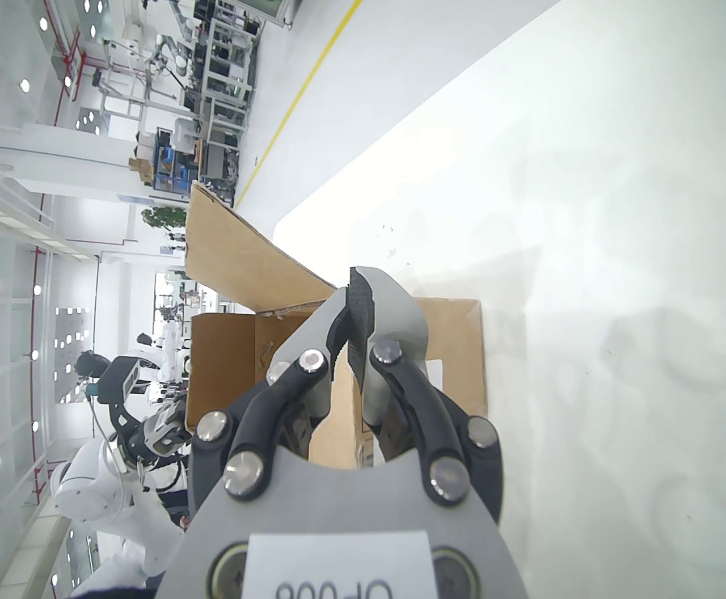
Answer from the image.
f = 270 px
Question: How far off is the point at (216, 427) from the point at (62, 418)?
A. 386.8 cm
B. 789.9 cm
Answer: B. 789.9 cm

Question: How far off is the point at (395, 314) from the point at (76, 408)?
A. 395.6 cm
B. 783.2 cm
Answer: B. 783.2 cm

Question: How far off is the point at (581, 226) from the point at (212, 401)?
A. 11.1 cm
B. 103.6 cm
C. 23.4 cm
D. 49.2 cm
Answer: D. 49.2 cm

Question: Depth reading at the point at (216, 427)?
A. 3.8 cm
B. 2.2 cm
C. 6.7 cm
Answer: C. 6.7 cm

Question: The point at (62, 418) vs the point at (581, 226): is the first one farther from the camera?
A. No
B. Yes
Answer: B. Yes

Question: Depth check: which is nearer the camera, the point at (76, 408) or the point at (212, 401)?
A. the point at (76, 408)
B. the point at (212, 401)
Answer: B. the point at (212, 401)

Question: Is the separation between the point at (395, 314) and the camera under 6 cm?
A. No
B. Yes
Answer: A. No

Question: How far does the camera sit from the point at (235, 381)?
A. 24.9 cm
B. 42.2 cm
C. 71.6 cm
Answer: B. 42.2 cm

